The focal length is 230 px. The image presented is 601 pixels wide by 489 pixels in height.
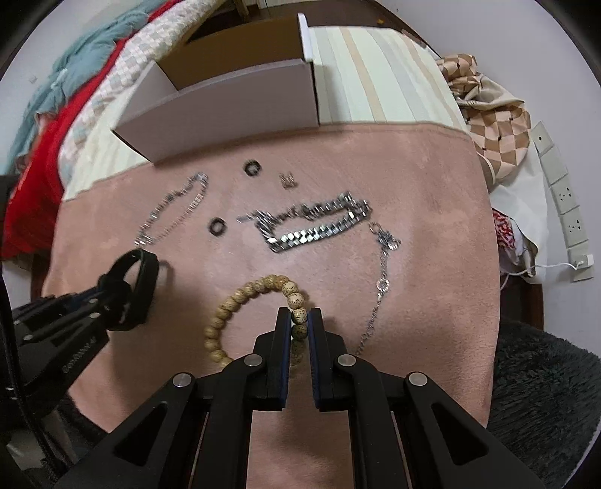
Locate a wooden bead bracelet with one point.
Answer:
(240, 301)

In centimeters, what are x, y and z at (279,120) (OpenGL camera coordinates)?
(-1.6, 11.0, -16.7)

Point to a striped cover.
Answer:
(376,75)

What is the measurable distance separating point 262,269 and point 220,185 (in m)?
0.079

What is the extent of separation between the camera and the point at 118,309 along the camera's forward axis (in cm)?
12.6

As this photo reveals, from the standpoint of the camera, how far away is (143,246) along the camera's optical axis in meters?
0.175

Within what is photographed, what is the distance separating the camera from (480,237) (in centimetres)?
13.7

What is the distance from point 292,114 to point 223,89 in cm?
5.9

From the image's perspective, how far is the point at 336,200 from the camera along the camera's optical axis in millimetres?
157

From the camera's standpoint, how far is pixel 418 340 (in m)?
0.130

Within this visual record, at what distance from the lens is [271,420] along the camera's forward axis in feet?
0.427

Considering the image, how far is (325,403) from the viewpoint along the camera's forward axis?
0.205 ft

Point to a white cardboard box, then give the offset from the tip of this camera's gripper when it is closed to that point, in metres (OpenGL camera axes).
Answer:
[225, 108], offset (-0.058, 0.150, -0.018)

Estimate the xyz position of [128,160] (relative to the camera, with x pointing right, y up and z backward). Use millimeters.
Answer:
(-209, 116, -208)

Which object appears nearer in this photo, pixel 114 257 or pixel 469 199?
pixel 469 199

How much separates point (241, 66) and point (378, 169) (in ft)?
0.665

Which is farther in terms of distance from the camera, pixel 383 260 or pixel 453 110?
pixel 453 110

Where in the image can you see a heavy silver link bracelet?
(315, 226)

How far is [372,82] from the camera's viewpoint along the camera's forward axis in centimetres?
18.0

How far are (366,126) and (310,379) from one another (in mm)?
198
